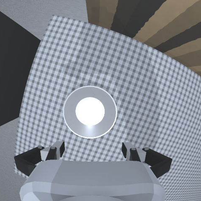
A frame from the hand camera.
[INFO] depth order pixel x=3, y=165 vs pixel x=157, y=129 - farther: pixel x=3, y=165
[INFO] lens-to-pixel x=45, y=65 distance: 34.7 centimeters
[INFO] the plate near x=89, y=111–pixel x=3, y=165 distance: 183.2 centimeters
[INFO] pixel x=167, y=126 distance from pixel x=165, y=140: 5.2 centimeters
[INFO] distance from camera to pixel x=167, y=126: 38.7 centimeters
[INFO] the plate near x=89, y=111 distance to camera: 36.6 centimeters
